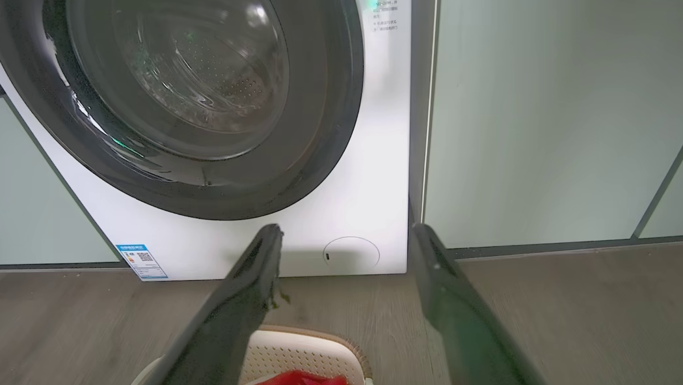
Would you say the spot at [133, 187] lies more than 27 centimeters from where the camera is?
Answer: Yes.
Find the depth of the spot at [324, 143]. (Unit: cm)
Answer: 43.9 centimeters or so.
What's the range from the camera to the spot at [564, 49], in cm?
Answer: It's about 41.3 centimeters away.
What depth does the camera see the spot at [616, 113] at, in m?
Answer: Looks like 0.465 meters.
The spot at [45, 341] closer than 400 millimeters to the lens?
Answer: No.
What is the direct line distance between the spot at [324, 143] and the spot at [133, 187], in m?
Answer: Around 0.325 meters.
